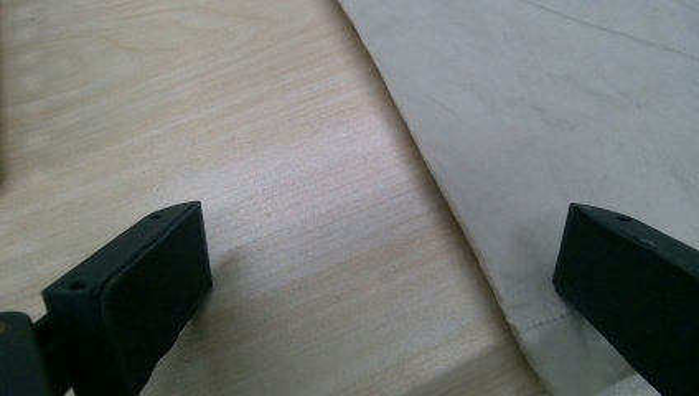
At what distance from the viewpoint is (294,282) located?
0.326 feet

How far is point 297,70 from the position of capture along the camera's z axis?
0.435 ft

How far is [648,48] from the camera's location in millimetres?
132

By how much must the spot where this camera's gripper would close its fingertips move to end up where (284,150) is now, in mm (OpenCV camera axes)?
(-31, -23, 4)

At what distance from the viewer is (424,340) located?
9.3cm

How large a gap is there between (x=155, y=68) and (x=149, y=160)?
0.04 meters

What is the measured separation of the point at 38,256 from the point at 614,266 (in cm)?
14.7

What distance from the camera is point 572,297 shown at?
0.08m

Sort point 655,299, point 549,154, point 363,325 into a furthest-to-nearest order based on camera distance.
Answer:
1. point 549,154
2. point 363,325
3. point 655,299

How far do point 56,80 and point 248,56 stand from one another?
0.07 m

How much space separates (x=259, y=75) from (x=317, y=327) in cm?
9.1

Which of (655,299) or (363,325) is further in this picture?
(363,325)

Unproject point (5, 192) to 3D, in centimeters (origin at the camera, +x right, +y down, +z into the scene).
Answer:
(-10.9, -0.2, 11.2)

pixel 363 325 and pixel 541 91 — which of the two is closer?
pixel 363 325

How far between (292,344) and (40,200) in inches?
3.61

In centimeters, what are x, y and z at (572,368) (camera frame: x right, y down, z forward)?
(5.4, 4.2, 8.7)

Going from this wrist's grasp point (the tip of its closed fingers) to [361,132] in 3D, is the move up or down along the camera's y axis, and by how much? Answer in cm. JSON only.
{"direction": "up", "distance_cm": 2.9}

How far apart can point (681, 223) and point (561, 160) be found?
0.123ft

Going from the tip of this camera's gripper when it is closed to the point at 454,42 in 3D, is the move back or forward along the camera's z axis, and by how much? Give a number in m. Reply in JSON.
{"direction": "forward", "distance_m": 0.024}

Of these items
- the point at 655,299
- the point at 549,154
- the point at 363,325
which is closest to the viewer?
the point at 655,299

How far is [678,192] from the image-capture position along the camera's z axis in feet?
0.36

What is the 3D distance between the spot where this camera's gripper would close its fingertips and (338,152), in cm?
2.6

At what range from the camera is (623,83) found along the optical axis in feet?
0.41

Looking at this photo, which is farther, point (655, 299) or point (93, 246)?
point (93, 246)

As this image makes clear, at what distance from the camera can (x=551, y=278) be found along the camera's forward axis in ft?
0.31

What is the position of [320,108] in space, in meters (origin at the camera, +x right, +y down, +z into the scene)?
(-0.010, -0.031, 0.125)

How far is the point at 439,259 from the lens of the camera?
0.10 m
